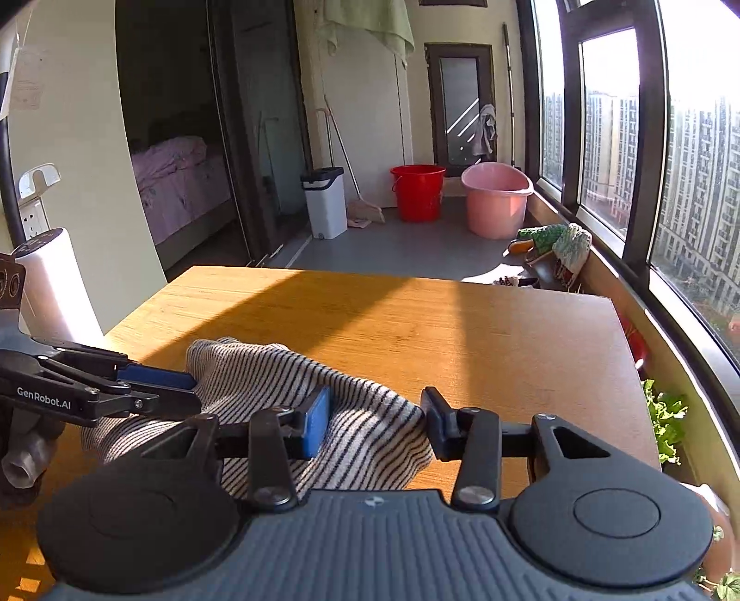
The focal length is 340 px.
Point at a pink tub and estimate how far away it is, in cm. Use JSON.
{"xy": [491, 217], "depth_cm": 174.5}
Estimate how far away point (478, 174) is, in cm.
193.7
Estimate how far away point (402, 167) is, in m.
2.118
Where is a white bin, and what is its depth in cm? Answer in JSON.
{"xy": [322, 186], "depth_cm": 179.9}
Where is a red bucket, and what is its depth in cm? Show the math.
Position in the image: (417, 186)
Opposite edges: (395, 193), (441, 193)
Size in the image = 441 - 395 = 46 px
True size ≈ 28.6 cm
Distance from the camera = focal length * true size / size in the image = 340 * 28.6 / 46 = 211.4 cm
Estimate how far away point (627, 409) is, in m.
0.196
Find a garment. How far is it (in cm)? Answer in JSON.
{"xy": [484, 138], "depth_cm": 202.1}
